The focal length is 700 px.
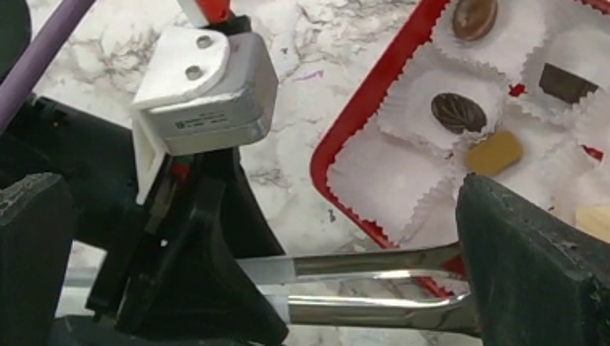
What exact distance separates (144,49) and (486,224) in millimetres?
536

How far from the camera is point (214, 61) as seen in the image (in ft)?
0.82

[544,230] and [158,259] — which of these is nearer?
[544,230]

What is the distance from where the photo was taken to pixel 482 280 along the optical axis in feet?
0.44

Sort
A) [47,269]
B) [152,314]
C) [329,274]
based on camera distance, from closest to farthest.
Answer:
1. [47,269]
2. [152,314]
3. [329,274]

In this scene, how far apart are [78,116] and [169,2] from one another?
333mm

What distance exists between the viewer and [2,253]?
113 mm

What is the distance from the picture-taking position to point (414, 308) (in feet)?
1.18

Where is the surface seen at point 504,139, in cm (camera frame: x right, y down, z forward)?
(12.0, -2.1, 42.4)

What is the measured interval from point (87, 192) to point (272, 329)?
12.1cm

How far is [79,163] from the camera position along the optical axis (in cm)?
29.4

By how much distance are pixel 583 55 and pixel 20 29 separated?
32.1 centimetres

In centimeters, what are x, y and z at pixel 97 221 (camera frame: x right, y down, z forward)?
(-8.9, 2.0, 29.9)

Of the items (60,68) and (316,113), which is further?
(60,68)

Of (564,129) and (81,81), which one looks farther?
(81,81)

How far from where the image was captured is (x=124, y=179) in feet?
0.98

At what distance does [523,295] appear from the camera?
11.0cm

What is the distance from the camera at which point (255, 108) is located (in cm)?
24.7

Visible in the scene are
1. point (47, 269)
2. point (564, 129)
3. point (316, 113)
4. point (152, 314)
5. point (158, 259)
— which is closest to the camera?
point (47, 269)

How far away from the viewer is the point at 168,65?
25.6cm

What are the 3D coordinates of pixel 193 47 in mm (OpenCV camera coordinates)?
(-42, -47, 259)

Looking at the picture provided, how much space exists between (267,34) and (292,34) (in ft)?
0.08

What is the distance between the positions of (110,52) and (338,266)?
36.5 cm
